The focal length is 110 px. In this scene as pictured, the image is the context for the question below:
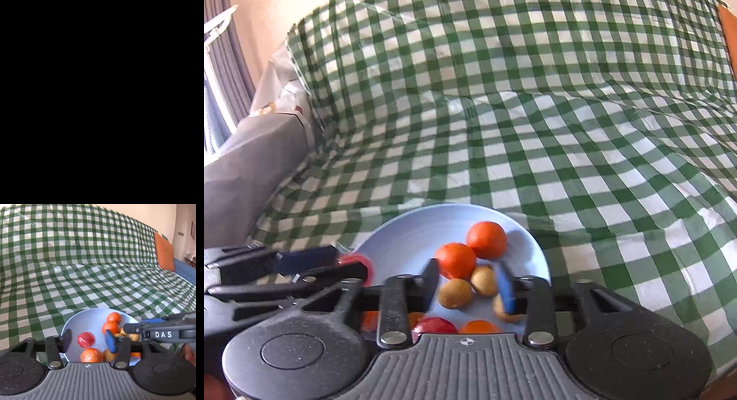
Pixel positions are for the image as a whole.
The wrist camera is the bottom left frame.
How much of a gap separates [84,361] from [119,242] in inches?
31.38

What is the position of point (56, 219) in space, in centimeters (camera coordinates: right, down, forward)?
(-21.4, -45.4, 45.9)

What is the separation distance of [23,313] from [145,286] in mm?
520

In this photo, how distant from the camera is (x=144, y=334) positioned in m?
0.135

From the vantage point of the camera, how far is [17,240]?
386 millimetres

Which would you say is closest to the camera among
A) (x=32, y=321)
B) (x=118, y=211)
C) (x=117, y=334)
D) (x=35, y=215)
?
(x=117, y=334)

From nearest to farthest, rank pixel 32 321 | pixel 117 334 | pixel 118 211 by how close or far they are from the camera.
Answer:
pixel 117 334 → pixel 32 321 → pixel 118 211

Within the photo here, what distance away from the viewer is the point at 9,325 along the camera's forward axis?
0.222 m

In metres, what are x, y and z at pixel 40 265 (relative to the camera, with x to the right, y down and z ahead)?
(-0.276, -0.182, 0.477)

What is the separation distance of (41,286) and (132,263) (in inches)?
26.65

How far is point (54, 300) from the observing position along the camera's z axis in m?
0.348

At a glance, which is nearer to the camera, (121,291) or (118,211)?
(121,291)

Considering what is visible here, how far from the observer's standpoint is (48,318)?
26.8 centimetres

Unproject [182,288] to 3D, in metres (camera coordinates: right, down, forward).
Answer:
(0.622, -0.100, 0.640)

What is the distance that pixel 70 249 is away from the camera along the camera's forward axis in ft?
1.859

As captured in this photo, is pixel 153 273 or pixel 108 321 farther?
pixel 153 273

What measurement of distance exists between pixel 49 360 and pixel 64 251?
60.1 centimetres

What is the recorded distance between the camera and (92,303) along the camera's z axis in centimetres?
37.1

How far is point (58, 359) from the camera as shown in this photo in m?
0.063

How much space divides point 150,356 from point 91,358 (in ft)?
0.419

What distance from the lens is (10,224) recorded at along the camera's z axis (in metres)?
0.330

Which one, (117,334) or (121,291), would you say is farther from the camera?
(121,291)

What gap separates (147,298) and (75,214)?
1.999 ft
